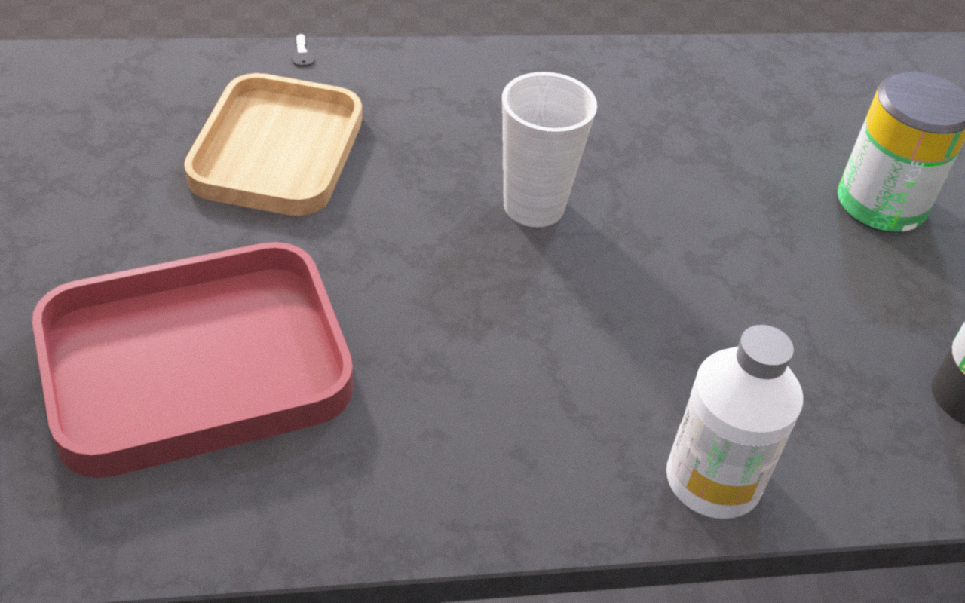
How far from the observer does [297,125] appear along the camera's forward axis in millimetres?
960

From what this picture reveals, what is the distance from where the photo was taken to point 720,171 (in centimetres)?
96.6

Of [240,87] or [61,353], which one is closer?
[61,353]

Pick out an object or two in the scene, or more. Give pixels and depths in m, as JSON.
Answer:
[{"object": "can", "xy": [904, 151], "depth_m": 0.869}, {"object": "bottle", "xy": [736, 425], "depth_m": 0.666}]

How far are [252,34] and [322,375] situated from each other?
198.7cm

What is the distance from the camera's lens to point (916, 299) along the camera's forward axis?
880 millimetres

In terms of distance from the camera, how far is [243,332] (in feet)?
2.635

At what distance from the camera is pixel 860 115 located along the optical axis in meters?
1.034

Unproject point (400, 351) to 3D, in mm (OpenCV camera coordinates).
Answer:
(-57, 35, 806)

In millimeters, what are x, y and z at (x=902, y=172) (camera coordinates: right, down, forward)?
(322, -99, 881)

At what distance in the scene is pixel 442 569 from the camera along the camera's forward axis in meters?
0.693

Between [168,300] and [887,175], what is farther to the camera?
[887,175]

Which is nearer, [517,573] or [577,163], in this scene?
[517,573]

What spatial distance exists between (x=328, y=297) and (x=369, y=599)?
0.235 metres

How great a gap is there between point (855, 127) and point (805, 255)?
0.607 ft

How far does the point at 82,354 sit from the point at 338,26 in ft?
6.546

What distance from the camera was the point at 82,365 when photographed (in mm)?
773

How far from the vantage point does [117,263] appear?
2.765 ft
